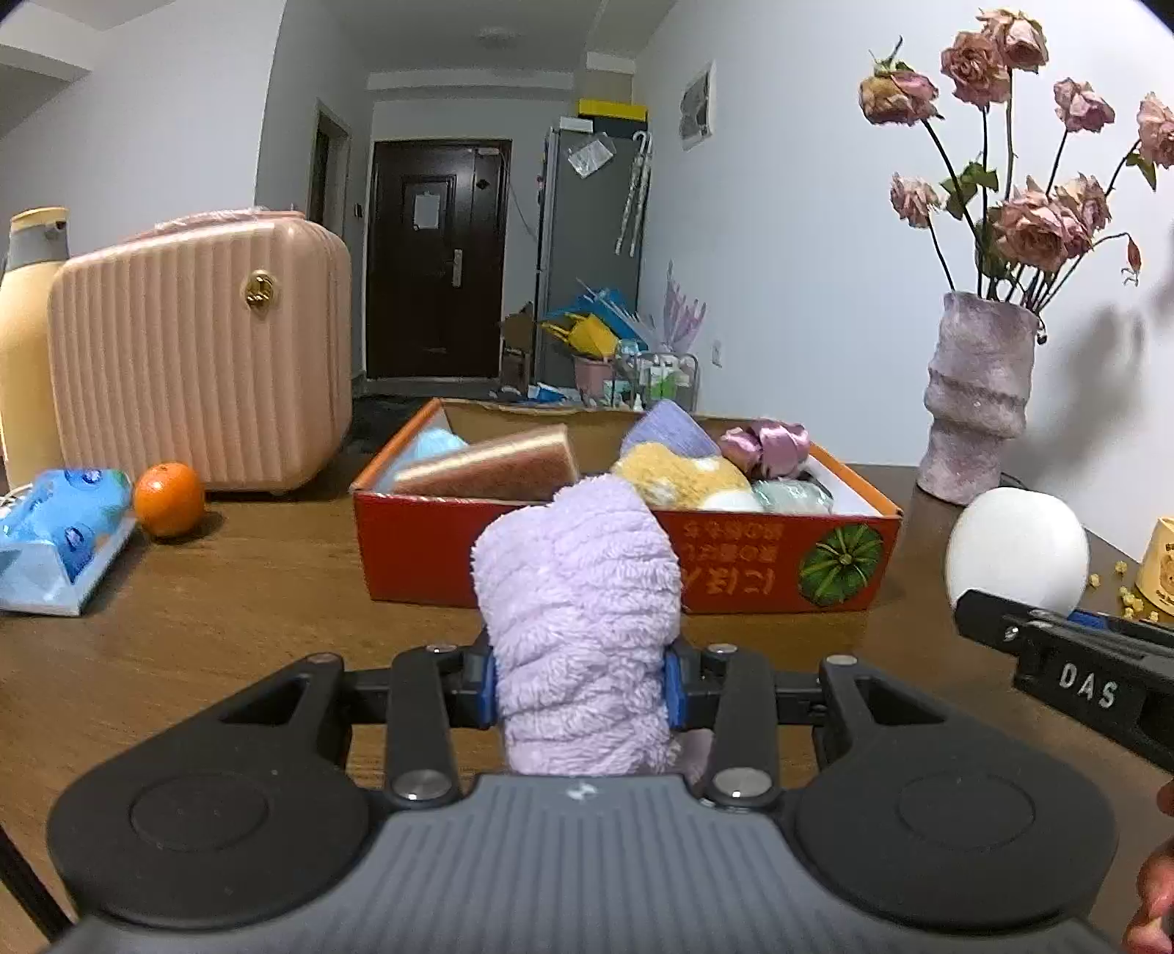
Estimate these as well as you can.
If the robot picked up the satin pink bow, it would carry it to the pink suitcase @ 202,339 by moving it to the left in the frame.
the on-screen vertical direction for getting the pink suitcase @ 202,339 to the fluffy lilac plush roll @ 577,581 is down
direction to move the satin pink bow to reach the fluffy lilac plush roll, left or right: left
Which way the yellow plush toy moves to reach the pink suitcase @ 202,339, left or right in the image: left.
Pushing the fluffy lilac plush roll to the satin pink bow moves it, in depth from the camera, farther
